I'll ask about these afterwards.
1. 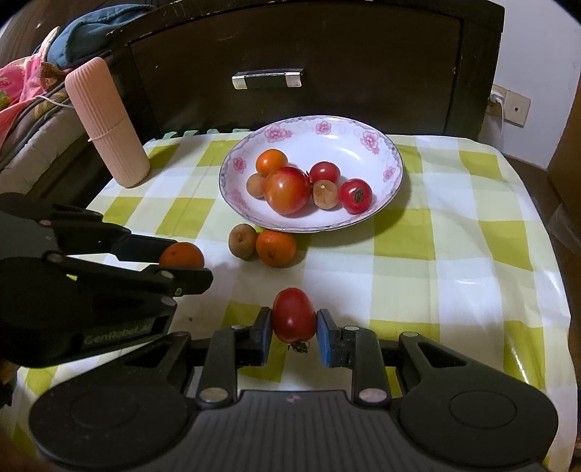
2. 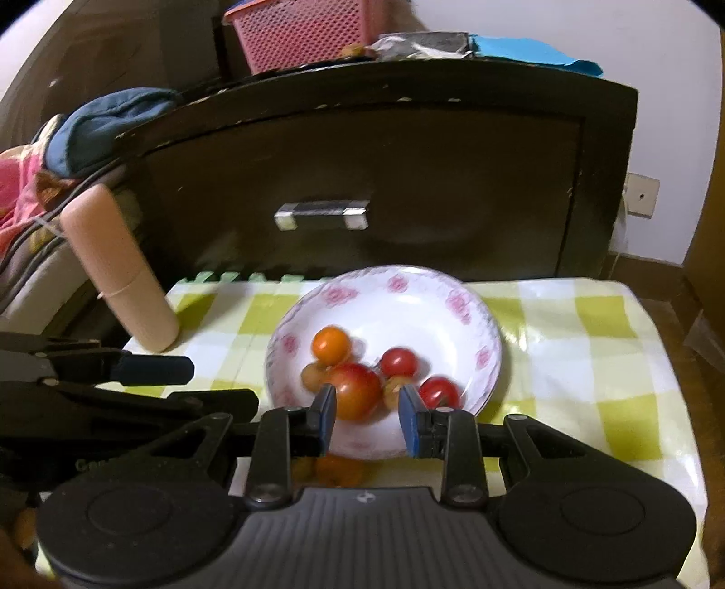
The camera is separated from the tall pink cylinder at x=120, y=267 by twenty-six centimetres.
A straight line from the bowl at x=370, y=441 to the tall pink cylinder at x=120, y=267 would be twenty-seven centimetres long.
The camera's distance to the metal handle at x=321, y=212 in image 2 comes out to thirty centimetres.
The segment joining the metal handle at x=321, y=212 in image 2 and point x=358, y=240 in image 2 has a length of five centimetres.
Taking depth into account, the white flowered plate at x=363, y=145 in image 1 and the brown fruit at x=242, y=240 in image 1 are eighteen centimetres apart.
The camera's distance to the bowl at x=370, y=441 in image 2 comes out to twenty-three centimetres.
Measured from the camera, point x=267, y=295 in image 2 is thirty-seven centimetres away.
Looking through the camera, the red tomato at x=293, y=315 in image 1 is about fourteen centimetres away.
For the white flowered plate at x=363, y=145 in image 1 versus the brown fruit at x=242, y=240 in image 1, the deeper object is the white flowered plate.
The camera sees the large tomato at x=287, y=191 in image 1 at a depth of twenty-three centimetres.
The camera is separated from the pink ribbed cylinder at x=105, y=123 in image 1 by twenty-four centimetres.
